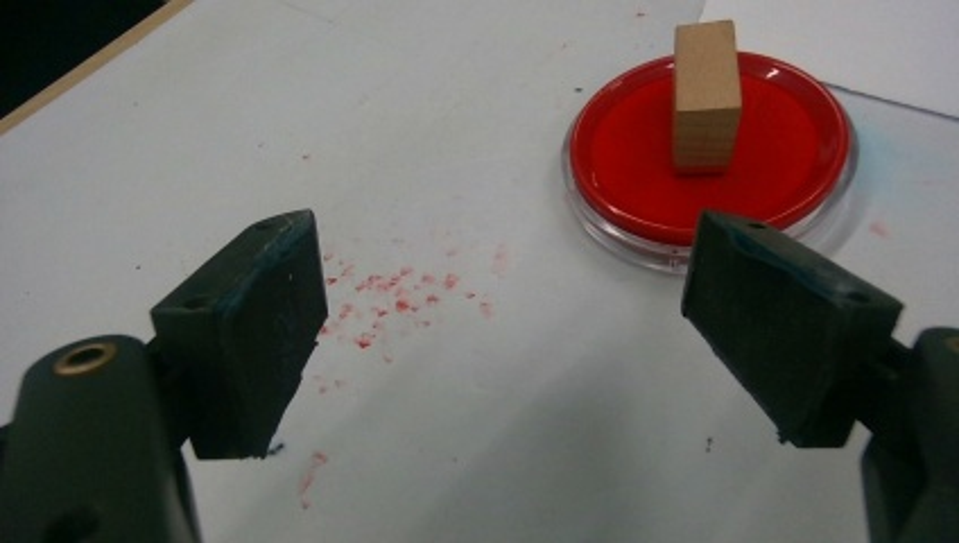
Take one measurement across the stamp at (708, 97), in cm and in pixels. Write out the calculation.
Actual size: about 1.5 cm
Edges: (675, 97), (740, 97)
Size in pixels = 740 - 675 = 65 px
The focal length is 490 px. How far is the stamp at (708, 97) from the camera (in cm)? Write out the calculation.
Depth = focal length * actual size / size in pixels = 490 * 1.5 / 65 = 11.3 cm
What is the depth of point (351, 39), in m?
0.259
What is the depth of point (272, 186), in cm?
21.1
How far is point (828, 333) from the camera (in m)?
0.068
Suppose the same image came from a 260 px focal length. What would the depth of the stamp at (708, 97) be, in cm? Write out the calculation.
Depth = focal length * actual size / size in pixels = 260 * 1.5 / 65 = 6.0 cm
